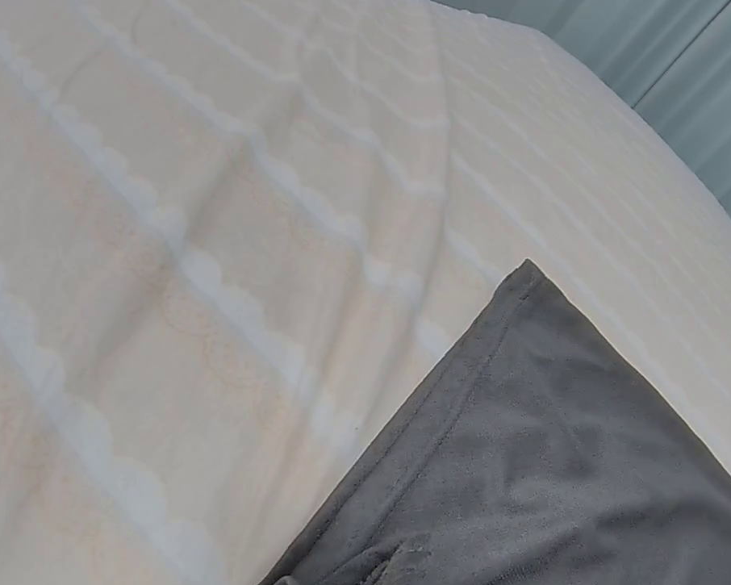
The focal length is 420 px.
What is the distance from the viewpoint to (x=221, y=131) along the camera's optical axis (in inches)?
9.62

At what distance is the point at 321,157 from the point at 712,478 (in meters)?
0.341

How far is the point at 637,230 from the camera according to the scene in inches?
16.70

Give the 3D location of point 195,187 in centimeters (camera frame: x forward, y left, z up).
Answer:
(20.9, 8.5, 5.5)

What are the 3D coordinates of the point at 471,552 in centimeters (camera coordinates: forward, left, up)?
(13.5, -4.0, -9.7)

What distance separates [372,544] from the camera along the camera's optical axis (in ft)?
0.421

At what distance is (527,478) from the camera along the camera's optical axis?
0.166 metres

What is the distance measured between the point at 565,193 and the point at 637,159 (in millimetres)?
399

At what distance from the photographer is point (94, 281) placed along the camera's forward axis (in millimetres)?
159

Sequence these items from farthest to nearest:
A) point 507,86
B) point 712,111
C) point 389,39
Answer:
point 712,111 > point 507,86 > point 389,39

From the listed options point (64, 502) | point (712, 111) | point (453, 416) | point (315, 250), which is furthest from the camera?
point (712, 111)

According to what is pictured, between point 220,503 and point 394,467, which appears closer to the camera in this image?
point 220,503

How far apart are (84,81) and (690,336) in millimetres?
528

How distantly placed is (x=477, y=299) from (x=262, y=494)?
16.0cm

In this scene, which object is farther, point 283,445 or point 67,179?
point 67,179

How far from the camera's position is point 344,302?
0.198 metres

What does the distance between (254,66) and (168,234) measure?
0.633ft

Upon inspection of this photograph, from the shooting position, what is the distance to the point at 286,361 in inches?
6.63

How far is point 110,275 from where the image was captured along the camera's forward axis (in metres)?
0.163

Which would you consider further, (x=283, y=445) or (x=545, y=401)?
(x=545, y=401)

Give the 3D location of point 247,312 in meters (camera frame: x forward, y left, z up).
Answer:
(0.177, 0.050, -0.007)

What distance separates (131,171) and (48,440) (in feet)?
0.454

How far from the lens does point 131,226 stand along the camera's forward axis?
0.596 ft
